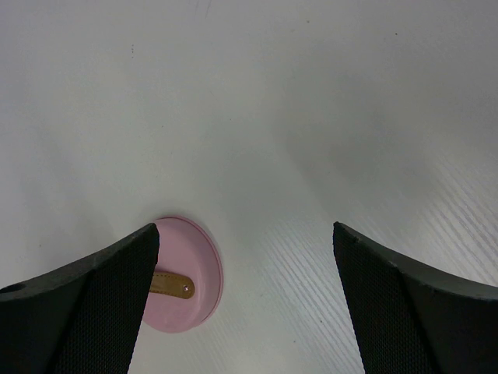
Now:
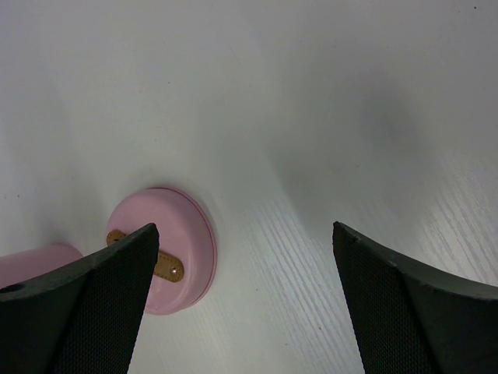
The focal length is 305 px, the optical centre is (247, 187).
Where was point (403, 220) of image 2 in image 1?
[374, 213]
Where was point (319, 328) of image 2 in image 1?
[320, 321]
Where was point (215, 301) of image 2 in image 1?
[226, 313]
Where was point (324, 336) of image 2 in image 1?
[326, 328]
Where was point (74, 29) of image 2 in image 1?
[78, 94]
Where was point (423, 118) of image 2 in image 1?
[374, 126]
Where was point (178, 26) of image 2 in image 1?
[166, 79]
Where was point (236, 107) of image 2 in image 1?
[222, 140]
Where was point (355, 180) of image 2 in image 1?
[329, 185]
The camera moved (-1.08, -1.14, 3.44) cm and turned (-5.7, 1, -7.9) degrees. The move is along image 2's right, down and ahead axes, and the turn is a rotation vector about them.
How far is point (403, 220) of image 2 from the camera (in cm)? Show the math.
Match in image 1: (374, 213)
Lens distortion: small
With the camera's turn undone = (374, 213) rotated by (5.7, -1, 7.9) degrees = (364, 199)
Shift in x = 364 − 403 = -39 px
Pixels from centre = 364 − 247 = 117 px
Depth = (focal length × move right − pixels from centre × move ahead) ÷ shift = (305 × (-1.08) − 117 × 3.44) ÷ (-39) = (-329.4 − 402.48) ÷ (-39) = -731.88 ÷ (-39) = 18.8 cm
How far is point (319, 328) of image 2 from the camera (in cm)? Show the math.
Match in image 1: (320, 321)
Lens distortion: small
With the camera's turn undone = (320, 321) rotated by (5.7, -1, 7.9) degrees = (295, 294)
Shift in y = 294 − 328 = -34 px
Pixels from centre = 294 − 187 = 107 px
Depth = (focal length × move down − pixels from centre × move ahead) ÷ shift = (305 × (-1.14) − 107 × 3.44) ÷ (-34) = (-347.7 − 368.08) ÷ (-34) = -715.78 ÷ (-34) = 21.1 cm
